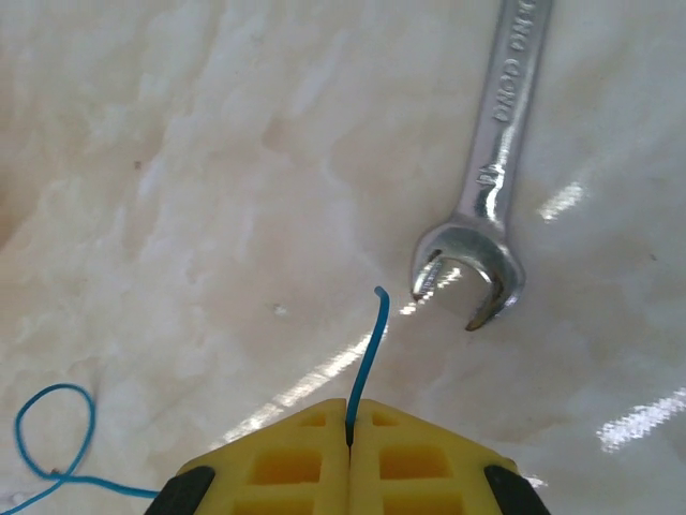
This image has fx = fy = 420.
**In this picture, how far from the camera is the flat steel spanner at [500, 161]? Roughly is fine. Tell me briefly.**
4 inches from the camera.

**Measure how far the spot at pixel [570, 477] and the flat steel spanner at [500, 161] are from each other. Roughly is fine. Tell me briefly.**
Best guess: 3 inches.

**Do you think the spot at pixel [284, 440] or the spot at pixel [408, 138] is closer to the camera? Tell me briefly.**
The spot at pixel [284, 440] is the nearer one.

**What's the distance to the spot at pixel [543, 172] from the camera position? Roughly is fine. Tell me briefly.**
It's roughly 4 inches from the lens.

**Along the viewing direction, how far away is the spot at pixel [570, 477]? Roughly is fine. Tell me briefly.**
Close to 4 inches.

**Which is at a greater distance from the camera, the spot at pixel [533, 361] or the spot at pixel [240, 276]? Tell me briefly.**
The spot at pixel [240, 276] lies farther out.

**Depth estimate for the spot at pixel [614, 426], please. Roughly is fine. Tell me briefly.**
It's 4 inches away.

